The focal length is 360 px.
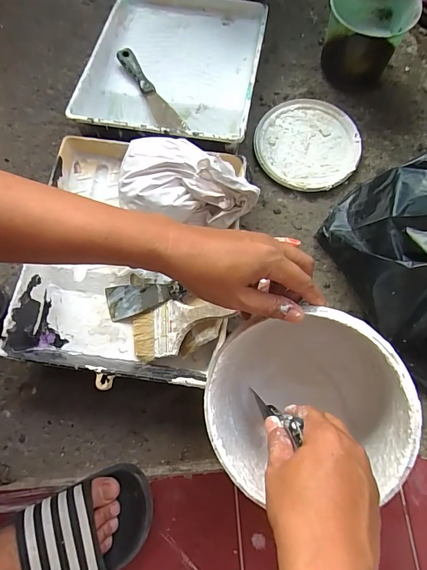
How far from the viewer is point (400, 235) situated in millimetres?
467

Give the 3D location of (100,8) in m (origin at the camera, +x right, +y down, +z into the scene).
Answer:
(-0.243, -0.592, 0.754)

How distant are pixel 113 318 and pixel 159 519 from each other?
0.873 ft

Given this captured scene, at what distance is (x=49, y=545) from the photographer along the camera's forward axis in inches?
15.94

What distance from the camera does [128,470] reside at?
451 mm

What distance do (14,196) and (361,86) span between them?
662 mm

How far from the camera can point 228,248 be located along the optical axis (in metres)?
0.295

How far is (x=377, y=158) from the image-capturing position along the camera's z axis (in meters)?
0.620

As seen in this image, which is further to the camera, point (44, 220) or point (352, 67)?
point (352, 67)

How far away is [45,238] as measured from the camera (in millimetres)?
282

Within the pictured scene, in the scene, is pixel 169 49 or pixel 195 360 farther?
pixel 169 49

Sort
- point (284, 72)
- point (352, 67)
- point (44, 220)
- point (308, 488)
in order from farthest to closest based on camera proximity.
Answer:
point (284, 72), point (352, 67), point (44, 220), point (308, 488)

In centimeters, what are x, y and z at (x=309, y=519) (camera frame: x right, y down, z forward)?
(5.7, 13.8, 22.3)

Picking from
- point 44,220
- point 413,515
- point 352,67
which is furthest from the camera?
point 352,67

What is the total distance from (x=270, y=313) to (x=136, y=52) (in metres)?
0.613

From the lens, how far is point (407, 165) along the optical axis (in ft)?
1.628

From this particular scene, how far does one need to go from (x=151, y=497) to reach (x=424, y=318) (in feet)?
1.312

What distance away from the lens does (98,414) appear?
532 mm

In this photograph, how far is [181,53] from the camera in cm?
68.1

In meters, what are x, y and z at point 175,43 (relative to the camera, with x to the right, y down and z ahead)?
(-0.075, -0.470, 0.687)

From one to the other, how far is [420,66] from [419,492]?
0.711 meters

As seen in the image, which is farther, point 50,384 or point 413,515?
point 50,384

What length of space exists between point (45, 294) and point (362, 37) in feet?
2.078
